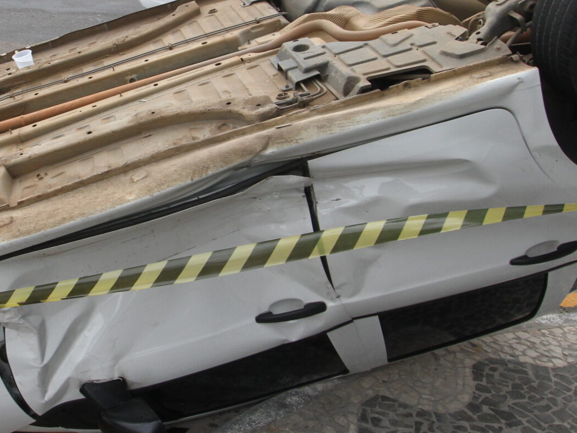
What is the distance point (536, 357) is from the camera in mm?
3212

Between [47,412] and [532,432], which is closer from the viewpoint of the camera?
[47,412]

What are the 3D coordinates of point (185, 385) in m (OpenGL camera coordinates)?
(-0.34, -0.53, -2.24)

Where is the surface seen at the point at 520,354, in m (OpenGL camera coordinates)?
(0.93, -0.55, -3.21)

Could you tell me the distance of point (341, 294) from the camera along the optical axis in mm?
2196

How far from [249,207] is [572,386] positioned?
1718 mm

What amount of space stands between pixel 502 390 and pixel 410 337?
0.73m

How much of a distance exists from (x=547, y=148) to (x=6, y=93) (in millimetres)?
2459

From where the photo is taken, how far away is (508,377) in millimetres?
3056

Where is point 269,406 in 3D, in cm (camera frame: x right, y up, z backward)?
(-9, -71, -275)

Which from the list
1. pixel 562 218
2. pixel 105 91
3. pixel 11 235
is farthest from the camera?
pixel 105 91

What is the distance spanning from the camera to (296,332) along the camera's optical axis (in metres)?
2.22

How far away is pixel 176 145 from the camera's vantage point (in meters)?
2.08

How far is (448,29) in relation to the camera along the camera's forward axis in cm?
246

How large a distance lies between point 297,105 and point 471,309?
89cm

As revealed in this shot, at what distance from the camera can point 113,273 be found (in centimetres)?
197

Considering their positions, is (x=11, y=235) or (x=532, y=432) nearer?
(x=11, y=235)

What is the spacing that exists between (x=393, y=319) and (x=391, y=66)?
0.80 m

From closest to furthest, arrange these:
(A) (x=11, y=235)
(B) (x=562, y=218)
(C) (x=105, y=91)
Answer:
(A) (x=11, y=235), (B) (x=562, y=218), (C) (x=105, y=91)

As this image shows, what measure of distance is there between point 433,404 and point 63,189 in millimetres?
1653

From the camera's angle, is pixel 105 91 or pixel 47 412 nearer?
pixel 47 412

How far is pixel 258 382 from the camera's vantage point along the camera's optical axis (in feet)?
7.60

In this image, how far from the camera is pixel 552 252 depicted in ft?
8.06
